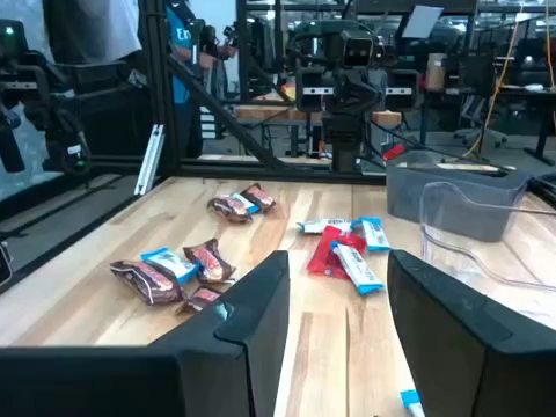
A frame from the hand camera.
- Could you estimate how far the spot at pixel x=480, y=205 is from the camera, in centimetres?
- approx. 49.4 cm
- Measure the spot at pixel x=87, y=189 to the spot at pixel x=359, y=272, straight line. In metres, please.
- approx. 3.280 m
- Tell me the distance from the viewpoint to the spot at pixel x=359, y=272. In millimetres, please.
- approx. 413 mm
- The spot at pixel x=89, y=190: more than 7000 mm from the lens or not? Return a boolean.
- false
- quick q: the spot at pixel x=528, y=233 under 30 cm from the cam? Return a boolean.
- false
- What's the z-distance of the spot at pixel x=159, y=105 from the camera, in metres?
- approx. 0.746 m
